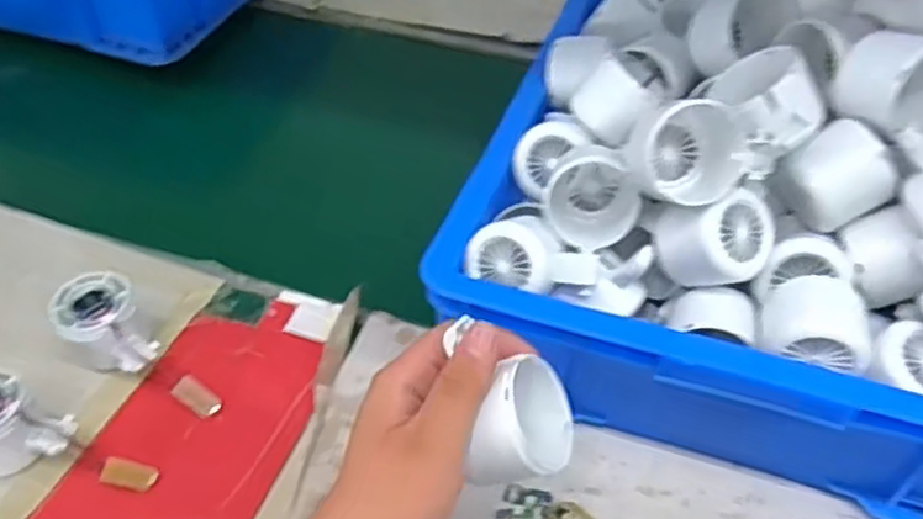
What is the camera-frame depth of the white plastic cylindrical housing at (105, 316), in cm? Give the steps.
Edge pixels: (79, 274), (133, 374)
Real size across the line of sight ≈ 8.3 cm
Apparent size = √((133 − 79)² + (374 − 274)²) = 114 px
Focal length ≈ 800 px
Depth = focal length × real size ÷ apparent size = 800 × 8.3 ÷ 114 = 58.2 cm
